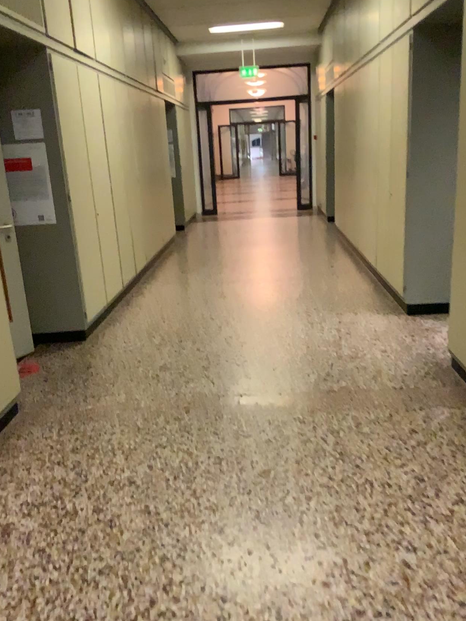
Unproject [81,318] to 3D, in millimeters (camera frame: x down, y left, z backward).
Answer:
(63, 1218, -4740)

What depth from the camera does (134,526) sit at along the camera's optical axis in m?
2.40

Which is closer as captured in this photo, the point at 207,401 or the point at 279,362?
the point at 207,401

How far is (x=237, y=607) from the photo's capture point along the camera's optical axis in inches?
77.0

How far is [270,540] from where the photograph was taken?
2278mm

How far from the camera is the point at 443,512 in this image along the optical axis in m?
2.37

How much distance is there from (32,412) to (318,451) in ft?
5.69

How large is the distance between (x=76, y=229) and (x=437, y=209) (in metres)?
2.83

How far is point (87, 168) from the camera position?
190 inches

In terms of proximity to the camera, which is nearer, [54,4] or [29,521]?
[29,521]

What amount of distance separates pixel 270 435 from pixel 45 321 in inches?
93.2

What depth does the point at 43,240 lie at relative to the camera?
4522 mm

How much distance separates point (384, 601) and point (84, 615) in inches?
39.2

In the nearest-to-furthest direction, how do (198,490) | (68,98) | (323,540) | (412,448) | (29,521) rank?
(323,540) → (29,521) → (198,490) → (412,448) → (68,98)

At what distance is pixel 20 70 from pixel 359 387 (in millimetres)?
3225

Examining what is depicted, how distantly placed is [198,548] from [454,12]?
11.6ft

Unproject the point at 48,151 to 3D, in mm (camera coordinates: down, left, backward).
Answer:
(-1178, 1366, -4357)

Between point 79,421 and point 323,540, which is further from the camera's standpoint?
point 79,421

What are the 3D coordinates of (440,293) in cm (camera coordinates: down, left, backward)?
(-14, -168, -478)

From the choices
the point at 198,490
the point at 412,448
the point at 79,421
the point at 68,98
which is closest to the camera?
the point at 198,490

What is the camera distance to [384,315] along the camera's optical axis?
4984 millimetres

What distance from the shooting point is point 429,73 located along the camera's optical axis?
434cm

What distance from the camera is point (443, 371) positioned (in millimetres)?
3795
